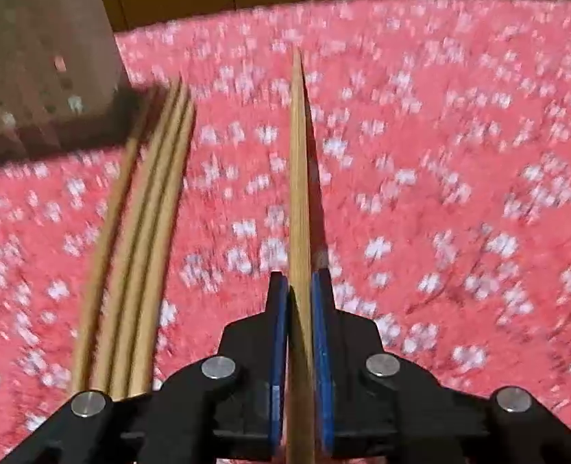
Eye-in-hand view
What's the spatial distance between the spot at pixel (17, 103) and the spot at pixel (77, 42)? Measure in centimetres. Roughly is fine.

6cm

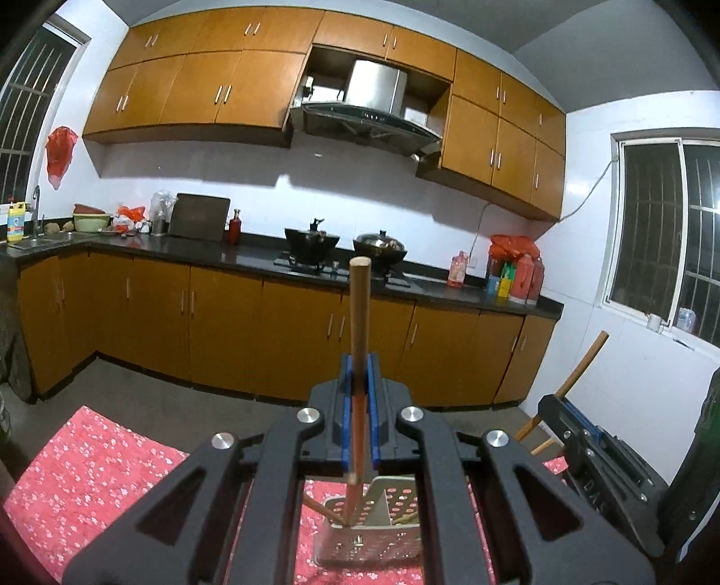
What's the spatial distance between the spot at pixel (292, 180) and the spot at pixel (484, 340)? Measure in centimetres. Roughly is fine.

157cm

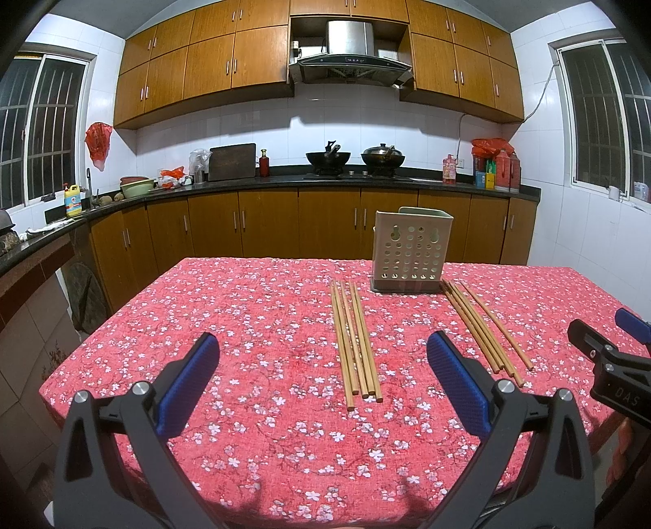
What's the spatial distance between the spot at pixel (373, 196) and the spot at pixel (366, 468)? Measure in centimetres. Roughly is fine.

148cm

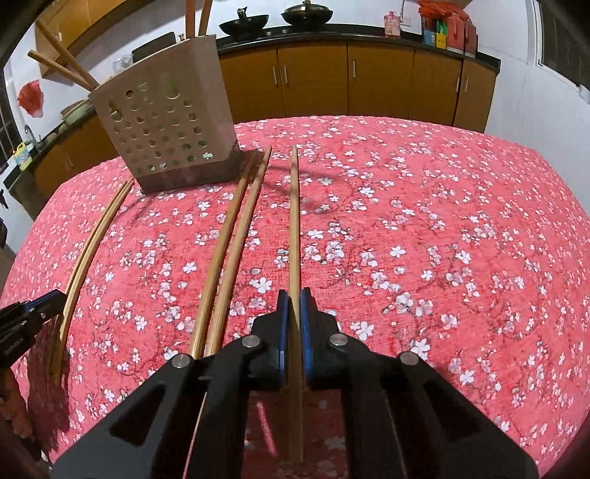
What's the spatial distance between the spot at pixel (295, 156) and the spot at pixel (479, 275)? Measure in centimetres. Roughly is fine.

20cm

